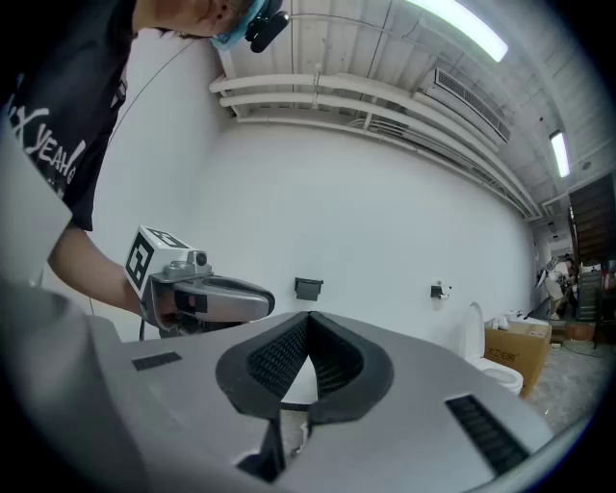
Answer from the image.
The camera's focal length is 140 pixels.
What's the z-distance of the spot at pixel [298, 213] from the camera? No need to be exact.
110 cm.
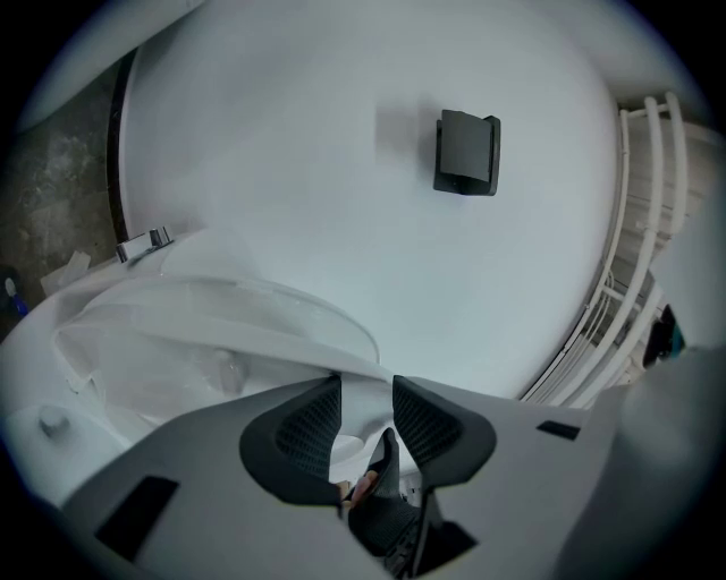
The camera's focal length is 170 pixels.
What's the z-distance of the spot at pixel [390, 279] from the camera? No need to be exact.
47 cm.
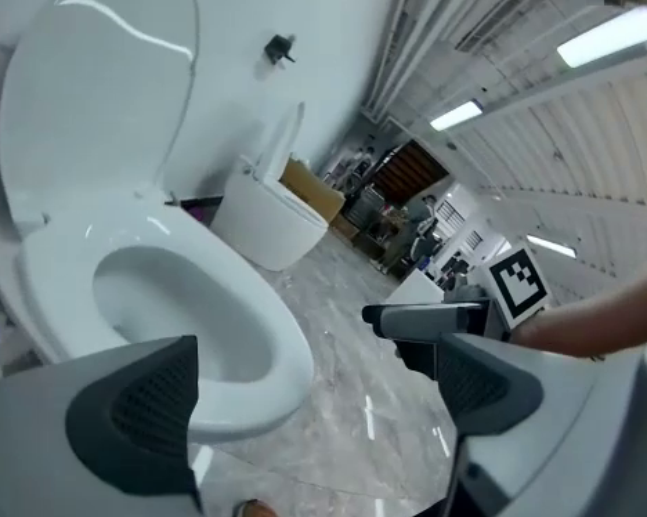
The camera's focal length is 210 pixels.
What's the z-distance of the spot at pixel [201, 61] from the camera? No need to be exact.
51 cm.
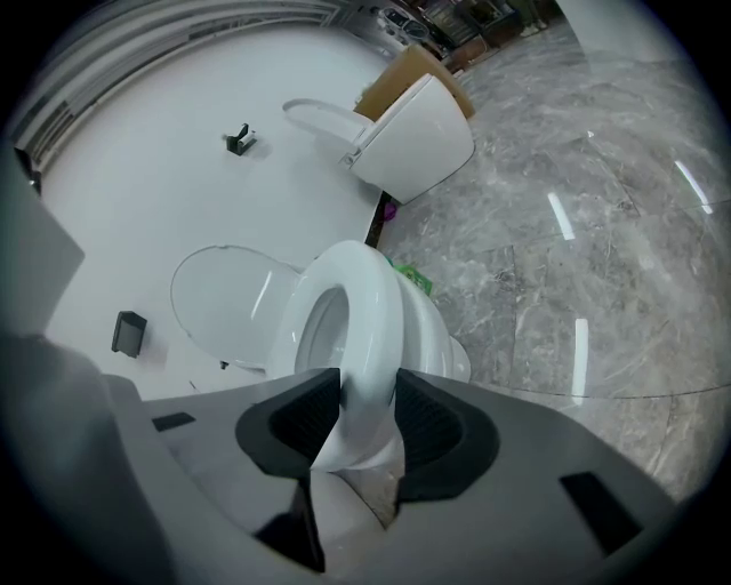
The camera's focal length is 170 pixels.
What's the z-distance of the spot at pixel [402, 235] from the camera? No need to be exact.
98 cm.
